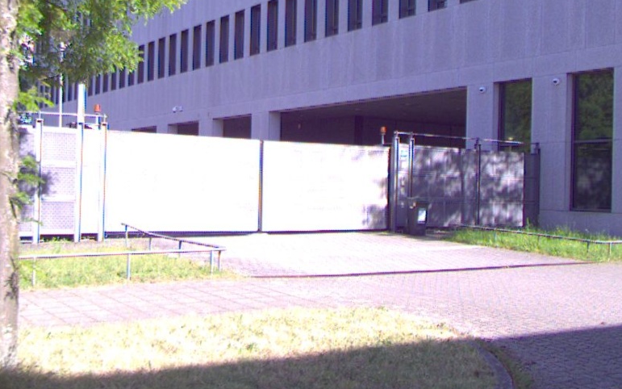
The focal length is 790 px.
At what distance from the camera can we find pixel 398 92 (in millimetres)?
30638

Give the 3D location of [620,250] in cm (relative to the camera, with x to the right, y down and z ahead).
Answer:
(610, 105, 1632)

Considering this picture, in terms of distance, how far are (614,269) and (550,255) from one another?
191cm

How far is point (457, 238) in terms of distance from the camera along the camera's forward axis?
58.1 feet

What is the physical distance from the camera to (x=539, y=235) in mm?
17723

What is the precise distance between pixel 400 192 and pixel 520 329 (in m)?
13.0

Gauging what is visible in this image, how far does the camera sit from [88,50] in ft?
37.9

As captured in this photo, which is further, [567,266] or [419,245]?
[419,245]

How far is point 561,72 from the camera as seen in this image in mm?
23384

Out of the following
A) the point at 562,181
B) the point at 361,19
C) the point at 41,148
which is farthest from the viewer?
the point at 361,19

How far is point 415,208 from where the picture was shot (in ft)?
66.5

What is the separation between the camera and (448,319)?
787cm

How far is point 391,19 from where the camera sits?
1153 inches

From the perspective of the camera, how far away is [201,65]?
41.4 meters

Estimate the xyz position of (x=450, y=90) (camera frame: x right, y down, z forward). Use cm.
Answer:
(509, -370, 2977)

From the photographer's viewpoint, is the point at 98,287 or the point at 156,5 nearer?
the point at 98,287

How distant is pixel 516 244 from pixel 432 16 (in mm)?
12452

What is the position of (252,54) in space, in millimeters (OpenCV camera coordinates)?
(-2848, -6359, 37257)

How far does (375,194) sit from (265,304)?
41.2 ft

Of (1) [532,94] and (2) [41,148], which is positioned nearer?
(2) [41,148]

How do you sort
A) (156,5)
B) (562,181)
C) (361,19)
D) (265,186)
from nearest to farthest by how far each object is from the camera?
(156,5) < (265,186) < (562,181) < (361,19)

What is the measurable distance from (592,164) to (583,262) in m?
12.4

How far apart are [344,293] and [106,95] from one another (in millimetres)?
45935
